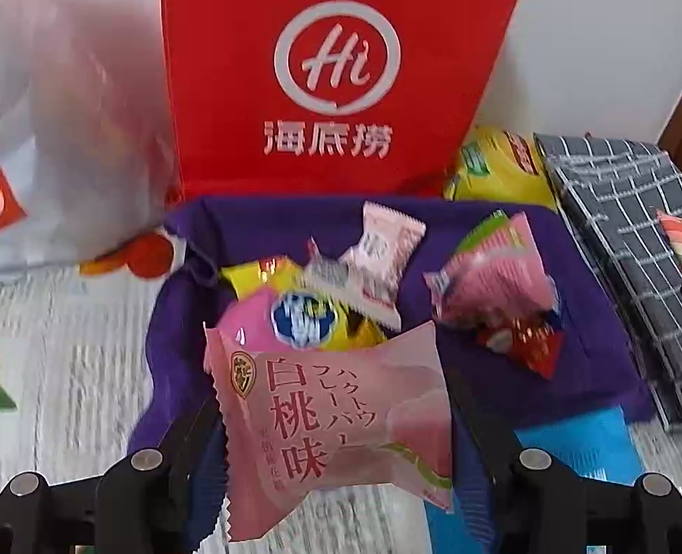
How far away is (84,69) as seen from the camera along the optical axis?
0.23 meters

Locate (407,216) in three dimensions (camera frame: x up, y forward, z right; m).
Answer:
(0.051, 0.361, 0.056)

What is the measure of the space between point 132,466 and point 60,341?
251 millimetres

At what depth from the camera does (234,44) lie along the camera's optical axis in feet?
0.77

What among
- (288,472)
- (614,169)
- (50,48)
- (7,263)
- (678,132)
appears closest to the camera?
(288,472)

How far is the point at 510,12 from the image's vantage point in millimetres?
233

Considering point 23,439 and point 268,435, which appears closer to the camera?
point 268,435

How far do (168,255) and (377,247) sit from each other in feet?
0.55

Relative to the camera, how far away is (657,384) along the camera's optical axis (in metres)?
0.30

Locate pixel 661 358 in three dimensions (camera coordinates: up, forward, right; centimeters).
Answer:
(-7.1, 28.7, 27.0)

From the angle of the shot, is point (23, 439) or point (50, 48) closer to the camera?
point (50, 48)

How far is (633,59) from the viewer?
0.41 metres

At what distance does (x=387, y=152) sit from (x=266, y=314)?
16.3 centimetres

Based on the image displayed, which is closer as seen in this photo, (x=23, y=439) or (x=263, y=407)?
(x=263, y=407)

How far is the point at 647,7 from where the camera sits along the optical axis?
352 millimetres

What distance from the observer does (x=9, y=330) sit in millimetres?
259

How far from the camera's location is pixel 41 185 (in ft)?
0.73

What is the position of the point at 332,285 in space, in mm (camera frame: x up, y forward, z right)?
(-5, 257, -5)

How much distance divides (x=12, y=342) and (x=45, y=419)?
0.07m

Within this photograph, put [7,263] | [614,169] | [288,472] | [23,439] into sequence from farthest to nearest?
[614,169] > [7,263] > [23,439] > [288,472]

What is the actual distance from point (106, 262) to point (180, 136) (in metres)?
0.12

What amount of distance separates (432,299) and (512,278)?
0.249 ft

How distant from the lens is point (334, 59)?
0.26 metres
